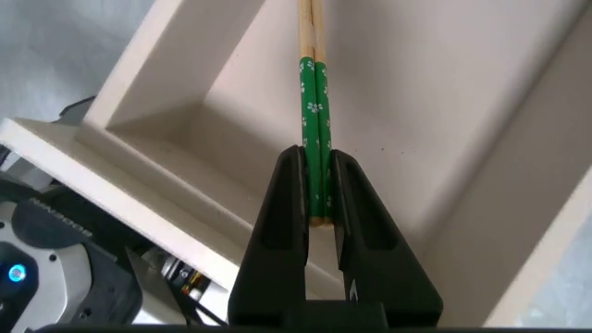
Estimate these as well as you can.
the spot at (x=167, y=142) depth value:
13.4 inches
the spot at (x=518, y=134) camera range:
12.3 inches
the spot at (x=238, y=72) camera range:
14.7 inches
range to the spot at (x=374, y=118):
14.7 inches
the spot at (x=43, y=87) depth (from camera):
31.6 inches
the spot at (x=577, y=117) distance from viewpoint:
9.7 inches
the spot at (x=71, y=147) depth value:
7.9 inches
